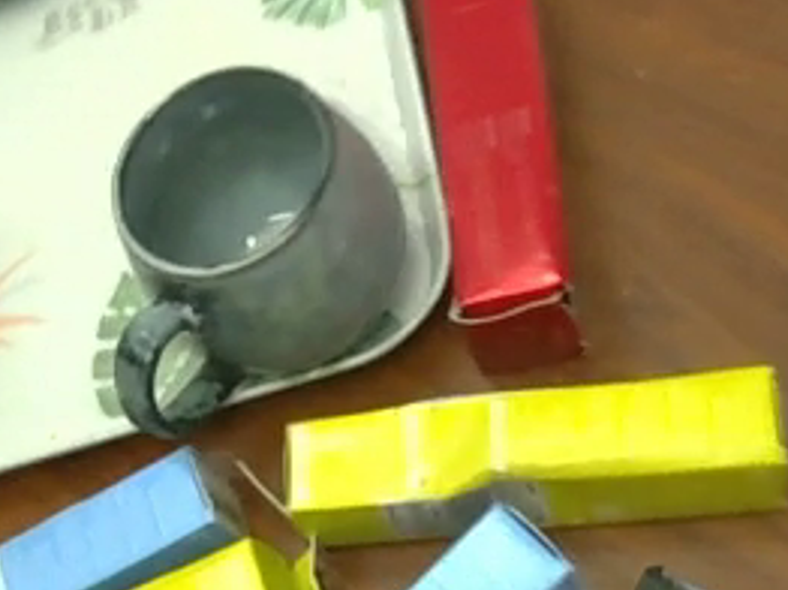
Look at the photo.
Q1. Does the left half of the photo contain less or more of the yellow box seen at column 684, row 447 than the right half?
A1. less

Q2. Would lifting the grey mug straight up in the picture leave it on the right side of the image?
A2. no

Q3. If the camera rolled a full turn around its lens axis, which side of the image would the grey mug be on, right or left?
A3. left

